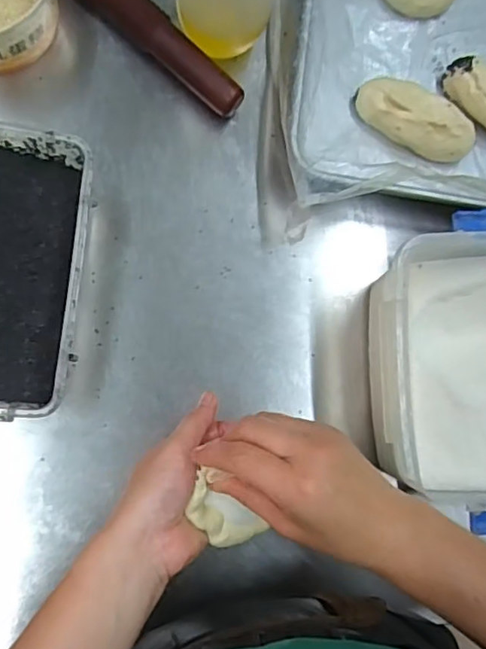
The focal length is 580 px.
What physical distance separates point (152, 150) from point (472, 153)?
30.0 cm

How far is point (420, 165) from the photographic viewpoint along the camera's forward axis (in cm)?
54.6

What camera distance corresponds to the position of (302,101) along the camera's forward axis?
499 mm

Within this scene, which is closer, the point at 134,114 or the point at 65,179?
the point at 65,179

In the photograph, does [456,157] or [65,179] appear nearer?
[65,179]

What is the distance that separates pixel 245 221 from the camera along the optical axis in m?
0.52

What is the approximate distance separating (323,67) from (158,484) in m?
0.38

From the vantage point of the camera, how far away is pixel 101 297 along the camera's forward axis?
0.49m

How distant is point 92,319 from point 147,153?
6.01 inches

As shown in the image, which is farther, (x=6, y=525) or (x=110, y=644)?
(x=6, y=525)

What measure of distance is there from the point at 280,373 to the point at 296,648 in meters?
0.24

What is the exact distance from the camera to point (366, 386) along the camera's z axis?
0.52 m

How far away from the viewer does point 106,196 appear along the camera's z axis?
0.50 metres

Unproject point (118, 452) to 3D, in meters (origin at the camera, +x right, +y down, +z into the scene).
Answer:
(-0.104, 0.106, 0.477)

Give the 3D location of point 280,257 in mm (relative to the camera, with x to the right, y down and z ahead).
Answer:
(33, -59, 519)

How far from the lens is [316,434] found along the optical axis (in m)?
0.35

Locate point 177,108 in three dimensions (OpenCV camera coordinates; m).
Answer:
(-0.059, -0.192, 0.525)

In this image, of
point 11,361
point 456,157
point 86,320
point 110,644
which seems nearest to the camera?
point 110,644

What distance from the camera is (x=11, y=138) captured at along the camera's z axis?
1.461 feet

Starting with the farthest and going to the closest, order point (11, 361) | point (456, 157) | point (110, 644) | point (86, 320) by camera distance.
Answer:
point (456, 157) → point (86, 320) → point (11, 361) → point (110, 644)

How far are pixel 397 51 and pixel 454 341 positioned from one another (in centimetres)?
28.5

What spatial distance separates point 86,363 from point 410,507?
28.0 centimetres

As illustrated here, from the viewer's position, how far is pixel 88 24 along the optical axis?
52.4cm
